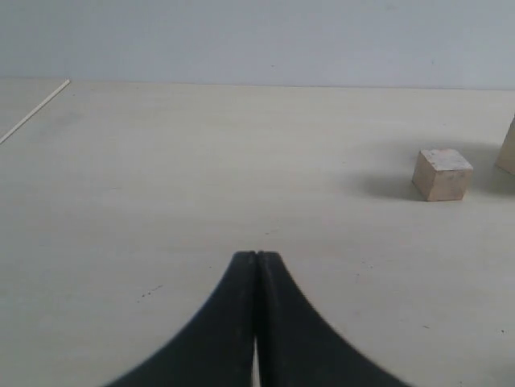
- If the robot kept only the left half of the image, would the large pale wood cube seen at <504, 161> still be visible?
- No
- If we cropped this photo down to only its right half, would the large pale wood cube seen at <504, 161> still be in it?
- Yes
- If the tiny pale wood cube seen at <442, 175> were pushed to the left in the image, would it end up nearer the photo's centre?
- Yes
